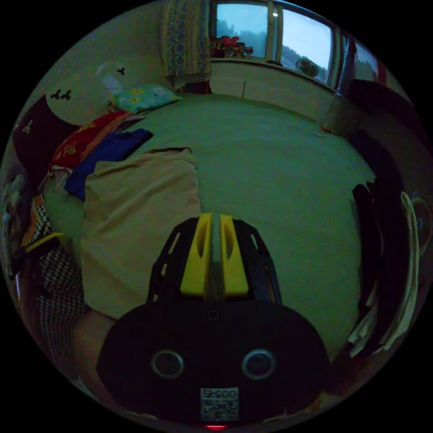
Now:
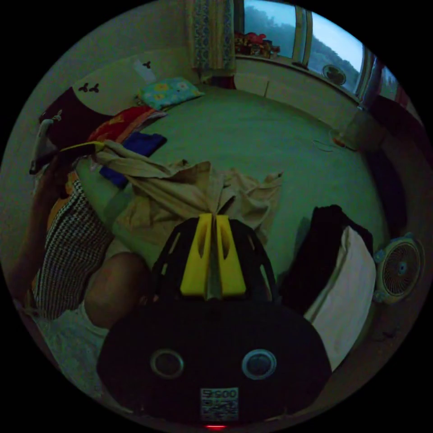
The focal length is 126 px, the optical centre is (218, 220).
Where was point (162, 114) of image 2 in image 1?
[140, 117]
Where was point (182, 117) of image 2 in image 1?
[165, 116]
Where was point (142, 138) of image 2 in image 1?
[121, 137]
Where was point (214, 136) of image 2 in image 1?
[214, 126]
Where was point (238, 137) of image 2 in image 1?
[243, 126]
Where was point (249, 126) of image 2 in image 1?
[247, 118]
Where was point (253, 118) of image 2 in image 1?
[245, 112]
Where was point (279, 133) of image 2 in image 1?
[278, 123]
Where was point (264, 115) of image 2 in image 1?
[253, 110]
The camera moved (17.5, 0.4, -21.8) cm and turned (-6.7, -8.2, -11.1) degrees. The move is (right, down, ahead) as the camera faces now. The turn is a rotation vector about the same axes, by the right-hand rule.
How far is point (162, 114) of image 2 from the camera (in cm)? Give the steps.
Match in image 1: (140, 117)
Lens distortion: too large to triangulate
Depth by eye ≈ 85.6 cm
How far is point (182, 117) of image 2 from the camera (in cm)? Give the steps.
Match in image 1: (165, 116)
Lens distortion: too large to triangulate
Depth by eye ≈ 83.7 cm
